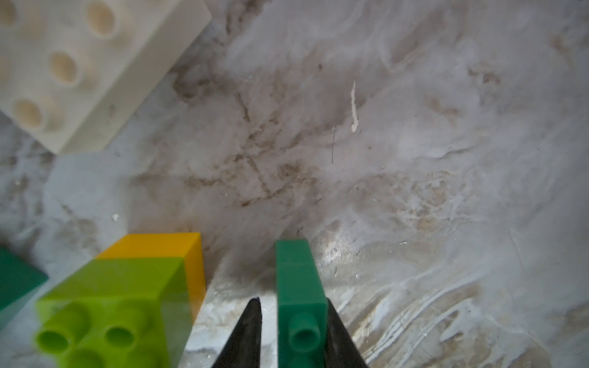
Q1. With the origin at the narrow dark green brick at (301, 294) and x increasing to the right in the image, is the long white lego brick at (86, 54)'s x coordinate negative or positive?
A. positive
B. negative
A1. B

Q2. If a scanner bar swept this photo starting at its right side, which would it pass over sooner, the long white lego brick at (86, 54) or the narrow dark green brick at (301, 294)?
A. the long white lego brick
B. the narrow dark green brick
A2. B

